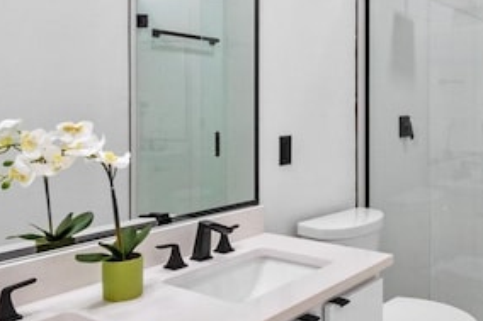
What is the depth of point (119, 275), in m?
1.337
